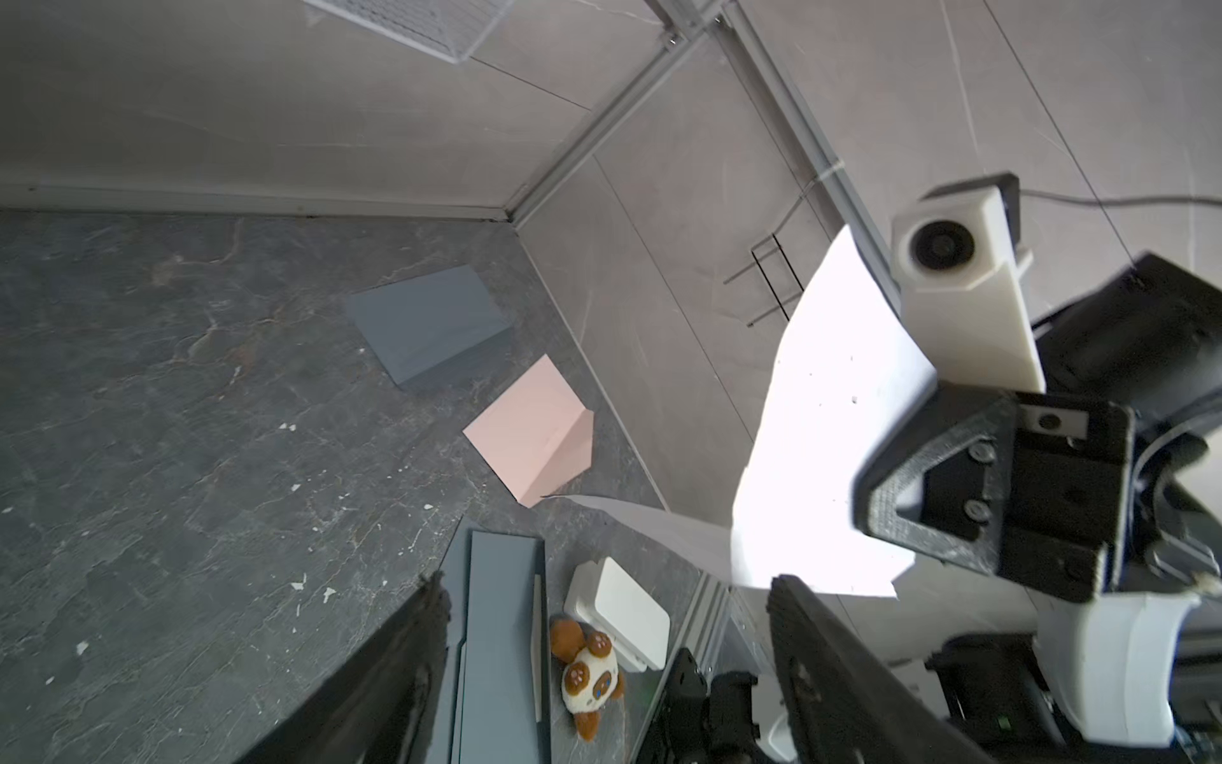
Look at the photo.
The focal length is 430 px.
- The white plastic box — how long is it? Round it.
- about 0.16 m
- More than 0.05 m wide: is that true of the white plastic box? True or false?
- true
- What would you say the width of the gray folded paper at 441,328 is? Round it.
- about 0.14 m
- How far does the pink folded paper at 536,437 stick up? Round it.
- about 0.02 m
